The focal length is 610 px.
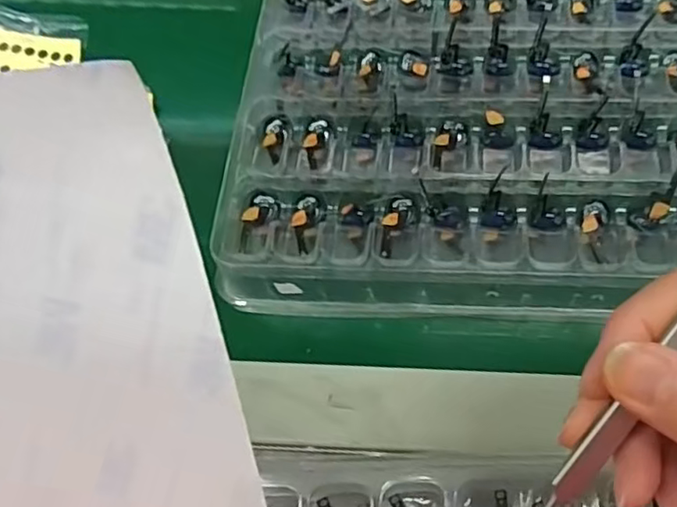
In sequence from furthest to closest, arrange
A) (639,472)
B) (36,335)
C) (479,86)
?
(479,86) > (639,472) > (36,335)

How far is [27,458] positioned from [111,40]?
0.658m

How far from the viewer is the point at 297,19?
381 mm

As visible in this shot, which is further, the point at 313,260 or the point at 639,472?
the point at 313,260

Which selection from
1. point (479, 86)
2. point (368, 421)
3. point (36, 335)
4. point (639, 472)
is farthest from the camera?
point (479, 86)

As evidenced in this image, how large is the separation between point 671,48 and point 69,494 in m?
0.346

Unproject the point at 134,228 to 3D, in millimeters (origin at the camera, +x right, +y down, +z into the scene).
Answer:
(-37, -4, 120)

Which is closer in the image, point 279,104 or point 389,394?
point 389,394

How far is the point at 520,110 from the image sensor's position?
0.329 meters

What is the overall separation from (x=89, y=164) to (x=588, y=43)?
12.09 inches

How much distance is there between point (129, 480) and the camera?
13.5cm

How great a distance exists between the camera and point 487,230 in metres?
0.309

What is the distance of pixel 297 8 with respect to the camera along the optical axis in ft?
1.267

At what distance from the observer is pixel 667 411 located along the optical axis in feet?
0.459

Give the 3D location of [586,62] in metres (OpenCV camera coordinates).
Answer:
(0.138, -0.106, 0.335)

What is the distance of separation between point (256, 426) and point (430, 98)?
7.71 inches

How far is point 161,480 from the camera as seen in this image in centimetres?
13.5

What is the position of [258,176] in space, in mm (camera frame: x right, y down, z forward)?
(-40, -39, 331)

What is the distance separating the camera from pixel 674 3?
1.125 feet

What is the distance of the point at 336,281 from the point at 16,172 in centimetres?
20.0

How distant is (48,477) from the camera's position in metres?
0.135

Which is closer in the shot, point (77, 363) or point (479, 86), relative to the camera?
point (77, 363)

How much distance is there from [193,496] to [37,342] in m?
0.045
